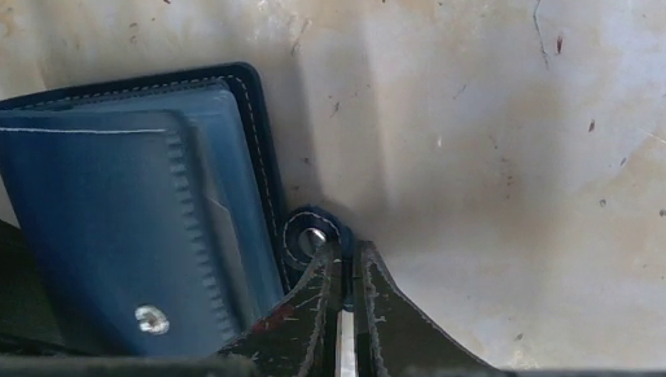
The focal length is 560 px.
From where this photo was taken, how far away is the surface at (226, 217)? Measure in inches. 5.7 in
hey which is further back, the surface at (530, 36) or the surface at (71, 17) The surface at (71, 17)
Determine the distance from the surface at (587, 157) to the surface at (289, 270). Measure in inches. 3.3 in
